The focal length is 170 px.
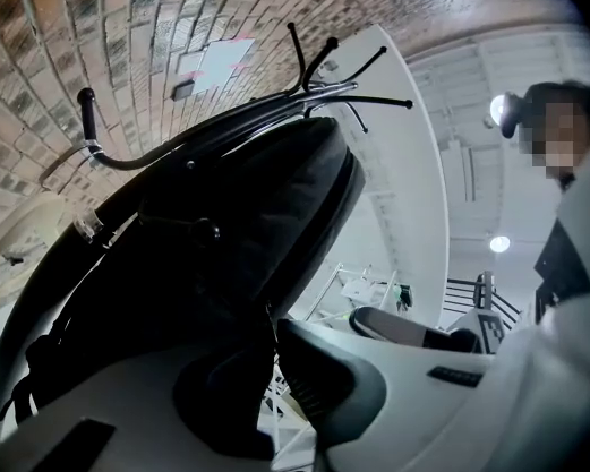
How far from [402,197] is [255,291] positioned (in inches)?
82.29

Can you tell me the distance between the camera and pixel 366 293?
1453 millimetres

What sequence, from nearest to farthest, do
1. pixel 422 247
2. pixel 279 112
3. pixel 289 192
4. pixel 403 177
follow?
pixel 289 192, pixel 279 112, pixel 403 177, pixel 422 247

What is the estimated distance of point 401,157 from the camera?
1.47 m

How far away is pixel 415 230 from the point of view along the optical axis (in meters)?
1.91

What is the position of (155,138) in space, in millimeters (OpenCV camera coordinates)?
(-693, -515, 635)

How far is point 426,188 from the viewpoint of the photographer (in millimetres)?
1498

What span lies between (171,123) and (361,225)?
2.38m

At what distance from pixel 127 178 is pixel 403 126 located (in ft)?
6.97

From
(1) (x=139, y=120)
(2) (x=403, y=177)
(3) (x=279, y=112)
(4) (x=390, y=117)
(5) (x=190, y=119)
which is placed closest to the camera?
(3) (x=279, y=112)

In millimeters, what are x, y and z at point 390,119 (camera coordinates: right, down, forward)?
(866, -1026, 1282)

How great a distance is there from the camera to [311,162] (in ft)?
0.47

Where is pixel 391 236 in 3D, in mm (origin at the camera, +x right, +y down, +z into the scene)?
(1304, -6, 2204)

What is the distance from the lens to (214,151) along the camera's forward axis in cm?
17.0

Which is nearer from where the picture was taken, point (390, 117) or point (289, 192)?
point (289, 192)

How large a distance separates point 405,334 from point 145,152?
117.4 cm

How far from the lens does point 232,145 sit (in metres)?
0.19

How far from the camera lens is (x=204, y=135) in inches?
6.35

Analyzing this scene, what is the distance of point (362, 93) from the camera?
117.0cm

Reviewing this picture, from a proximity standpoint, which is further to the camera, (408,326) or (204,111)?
(204,111)

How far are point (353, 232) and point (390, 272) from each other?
0.94 metres

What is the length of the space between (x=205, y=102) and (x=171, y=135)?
0.27 metres

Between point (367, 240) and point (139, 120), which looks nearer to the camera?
point (139, 120)
